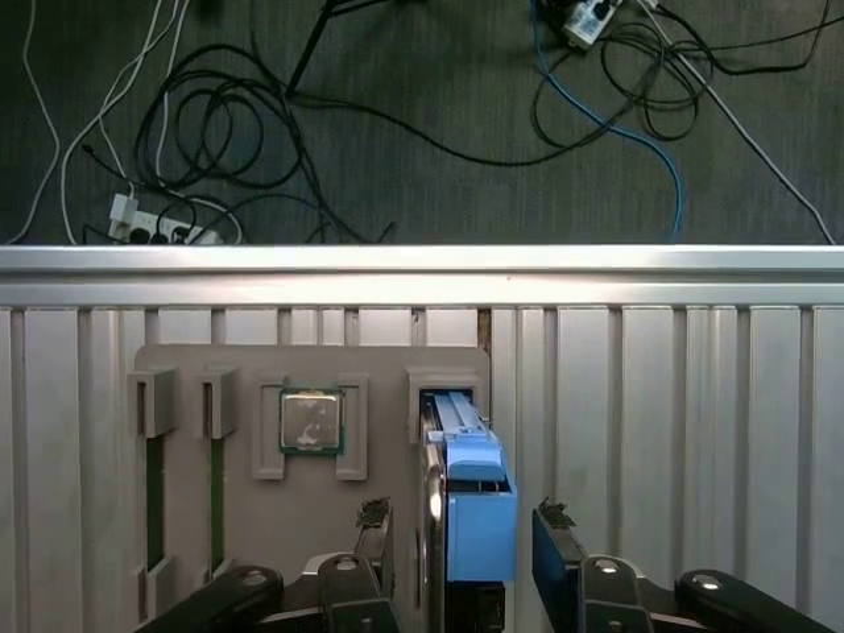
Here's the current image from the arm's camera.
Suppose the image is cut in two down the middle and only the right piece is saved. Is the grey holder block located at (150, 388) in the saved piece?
no
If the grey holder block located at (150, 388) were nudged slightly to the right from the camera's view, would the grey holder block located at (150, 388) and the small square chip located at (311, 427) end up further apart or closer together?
closer together
